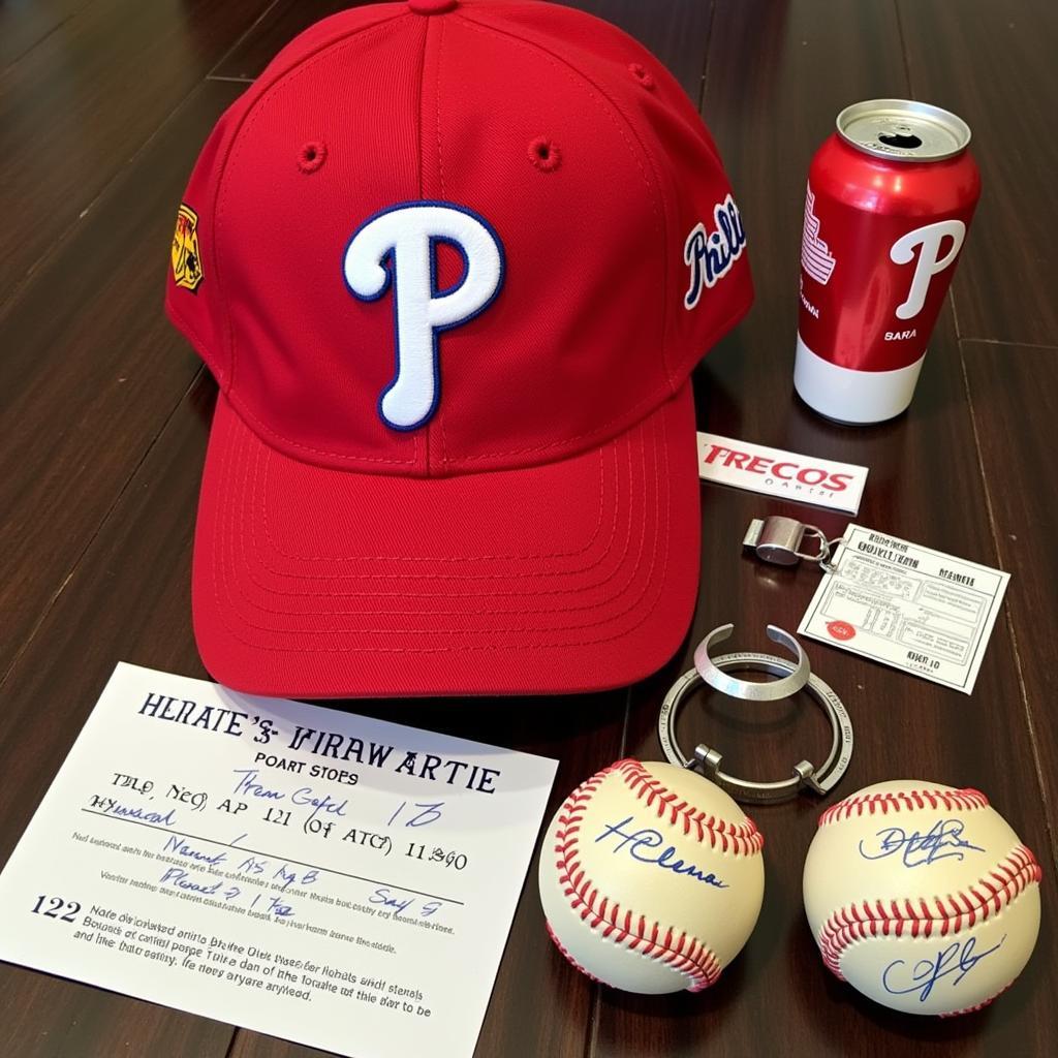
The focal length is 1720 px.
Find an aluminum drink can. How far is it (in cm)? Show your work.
Position in the image: (879, 255)
Edge pixels: (844, 421), (911, 102)
Apparent size = sqrt((911 - 844)^2 + (421 - 102)^2) = 326 px
Real size: about 11.9 cm
Distance from the camera = focal length * real size / apparent size = 1720 * 11.9 / 326 = 62.8 cm
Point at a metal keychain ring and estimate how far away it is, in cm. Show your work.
Position in the image: (747, 785)
Edge pixels: (658, 715), (850, 755)
Apparent size = sqrt((850 - 658)^2 + (755 - 715)^2) = 196 px
Real size: about 6.6 cm
Distance from the camera = focal length * real size / apparent size = 1720 * 6.6 / 196 = 57.9 cm
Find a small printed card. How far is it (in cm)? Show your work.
Position in the image: (908, 608)
Edge pixels: (821, 584), (990, 630)
Apparent size = sqrt((990 - 821)^2 + (630 - 584)^2) = 175 px
Real size: about 6.3 cm
Distance from the camera = focal length * real size / apparent size = 1720 * 6.3 / 175 = 61.9 cm
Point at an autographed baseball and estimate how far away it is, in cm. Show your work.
Position in the image: (923, 896)
Edge pixels: (823, 813), (1016, 976)
Apparent size = sqrt((1016 - 823)^2 + (976 - 813)^2) = 253 px
Real size: about 7.3 cm
Distance from the camera = focal length * real size / apparent size = 1720 * 7.3 / 253 = 49.6 cm
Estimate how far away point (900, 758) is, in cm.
57.4
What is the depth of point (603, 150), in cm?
56.8
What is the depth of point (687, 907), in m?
0.496
